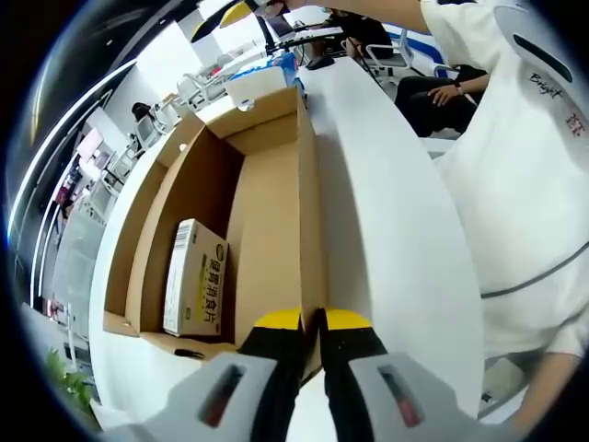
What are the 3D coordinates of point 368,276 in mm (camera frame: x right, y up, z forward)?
(56, -49, 170)

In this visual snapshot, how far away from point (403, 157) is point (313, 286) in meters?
0.202

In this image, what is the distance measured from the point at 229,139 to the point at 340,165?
7.06 inches

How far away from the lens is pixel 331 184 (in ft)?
0.760

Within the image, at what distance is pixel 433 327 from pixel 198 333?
8.67 inches

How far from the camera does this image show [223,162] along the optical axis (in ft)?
0.906

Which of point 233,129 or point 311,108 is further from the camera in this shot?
point 311,108

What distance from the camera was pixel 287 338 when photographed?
0.240ft

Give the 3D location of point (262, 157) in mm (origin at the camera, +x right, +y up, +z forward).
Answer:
(-72, 106, 292)

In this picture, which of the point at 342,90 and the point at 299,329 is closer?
the point at 299,329

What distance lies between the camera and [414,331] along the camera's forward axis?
132 millimetres

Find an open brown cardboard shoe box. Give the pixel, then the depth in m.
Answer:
(267,212), 0.234 m

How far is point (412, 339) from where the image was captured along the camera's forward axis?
0.424 ft

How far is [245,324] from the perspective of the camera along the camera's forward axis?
0.580ft

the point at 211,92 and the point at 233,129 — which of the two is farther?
the point at 211,92

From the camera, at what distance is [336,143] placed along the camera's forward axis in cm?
26.6

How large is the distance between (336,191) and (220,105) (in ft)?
2.063

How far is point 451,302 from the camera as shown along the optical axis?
5.17 inches
